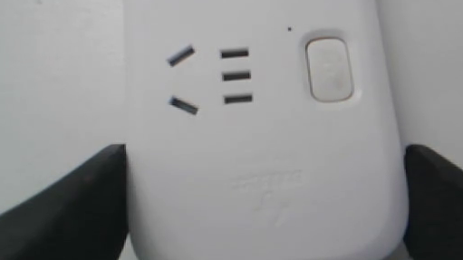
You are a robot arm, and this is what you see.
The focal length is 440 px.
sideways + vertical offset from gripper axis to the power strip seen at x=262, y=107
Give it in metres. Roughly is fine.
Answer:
Left: 0.00 metres, up: 0.03 metres
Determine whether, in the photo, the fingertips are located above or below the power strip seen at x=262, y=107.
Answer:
Below
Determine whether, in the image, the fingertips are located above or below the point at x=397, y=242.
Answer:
Above
